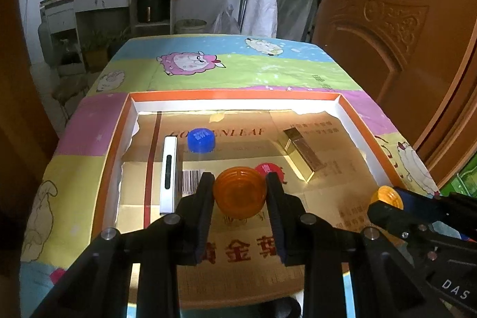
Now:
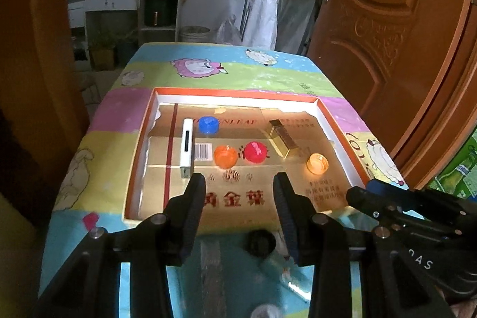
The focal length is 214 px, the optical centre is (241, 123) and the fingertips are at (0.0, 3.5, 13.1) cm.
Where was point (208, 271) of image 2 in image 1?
out of view
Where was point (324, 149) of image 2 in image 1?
[355, 162]
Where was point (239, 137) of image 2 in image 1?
[244, 157]
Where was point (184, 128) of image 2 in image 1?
[165, 151]
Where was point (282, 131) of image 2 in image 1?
[301, 143]
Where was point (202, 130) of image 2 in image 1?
[192, 148]
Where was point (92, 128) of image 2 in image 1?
[58, 151]
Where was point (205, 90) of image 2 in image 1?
[197, 92]
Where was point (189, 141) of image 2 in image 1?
[172, 171]
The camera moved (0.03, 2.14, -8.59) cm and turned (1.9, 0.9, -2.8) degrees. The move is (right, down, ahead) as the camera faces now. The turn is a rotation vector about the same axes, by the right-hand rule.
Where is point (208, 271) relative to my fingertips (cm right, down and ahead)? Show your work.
Match in image 1: out of view, so can't triangulate
Estimated depth ≈ 15.3 cm
Right of the camera ≈ -2.9 cm
Down from the camera ≈ 13.0 cm
From the fingertips = (right, down, depth) − fingertips = (-2.9, 13.0, 15.3) − (0.0, 3.5, 13.1) = (-2.9, 9.5, 2.2) cm
Between the fingers? no
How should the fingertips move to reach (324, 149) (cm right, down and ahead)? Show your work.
Match in image 1: (355, 162)
Lens distortion: too large to triangulate
Estimated depth ≈ 32.0 cm
Right of the camera ≈ 13.3 cm
Down from the camera ≈ 4.1 cm
From the fingertips = (right, down, depth) − fingertips = (13.3, 4.1, 32.0) − (0.0, 3.5, 13.1) = (13.3, 0.6, 18.9) cm
Between the fingers? no
